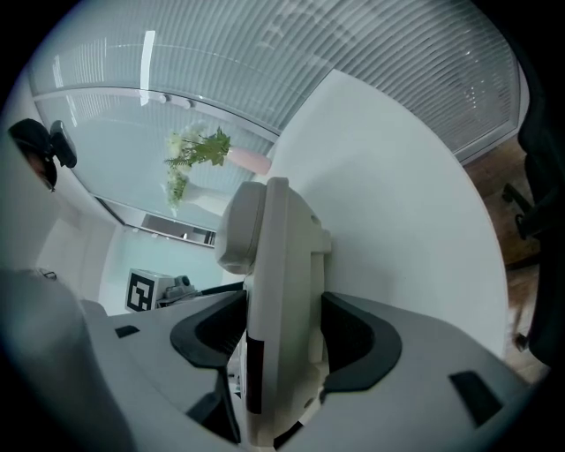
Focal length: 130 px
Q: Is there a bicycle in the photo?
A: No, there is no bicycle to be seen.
Q: depth from camera for the spot at (277, 291)
A rough figure will do. Use a full sentence.
A: The spot at (277, 291) is at a depth of 0.07 meters.
Q: The spot at (277, 291) is how far from the point at (375, 297)? A rough figure will do. Use a full sentence.
A: A string stretched from the point at (375, 297) to the spot at (277, 291) would measure 0.07 meters.
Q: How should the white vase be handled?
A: Gently, keeping it upright.
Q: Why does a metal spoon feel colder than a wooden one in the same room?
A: Metal conducts heat away from your hand faster than wood does.
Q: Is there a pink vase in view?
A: Yes, there is a pink vase with greenery in it.
